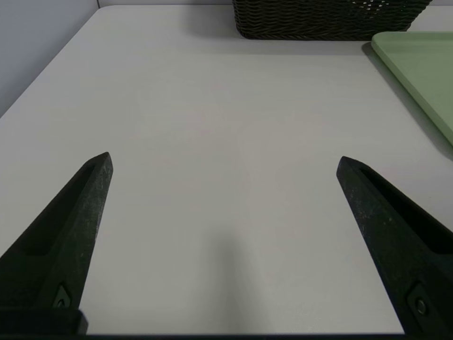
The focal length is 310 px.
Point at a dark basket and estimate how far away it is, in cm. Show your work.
Position in the image: (271, 19)
Edge pixels: (235, 20), (413, 20)
Apparent size = 413 - 235 = 178 px
Physical size ≈ 23.4 cm
Depth = focal length * physical size / apparent size = 310 * 23.4 / 178 = 40.8 cm
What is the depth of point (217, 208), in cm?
22.0
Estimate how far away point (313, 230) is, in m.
0.205
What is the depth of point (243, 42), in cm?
43.0
